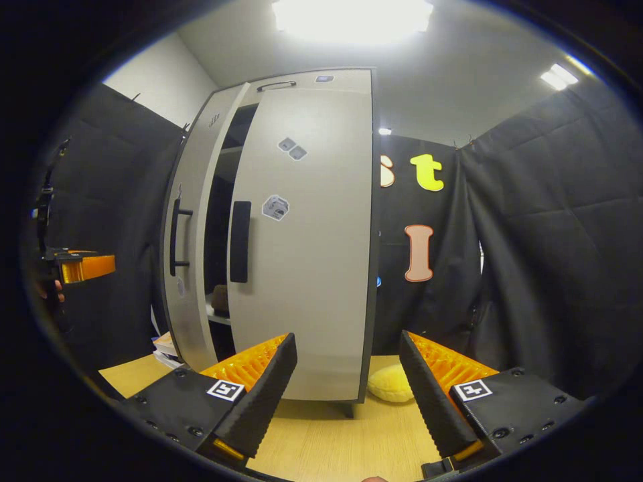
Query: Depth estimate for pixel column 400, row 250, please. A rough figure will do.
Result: ~40 inches.
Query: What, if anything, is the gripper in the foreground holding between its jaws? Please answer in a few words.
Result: Nothing
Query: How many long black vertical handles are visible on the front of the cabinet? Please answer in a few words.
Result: Two handles
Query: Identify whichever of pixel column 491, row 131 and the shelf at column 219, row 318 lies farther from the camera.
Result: Pixel column 491, row 131.
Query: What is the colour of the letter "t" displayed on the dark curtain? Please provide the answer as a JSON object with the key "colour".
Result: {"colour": "yellow"}
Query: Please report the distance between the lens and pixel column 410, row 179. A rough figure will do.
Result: ~43 inches.
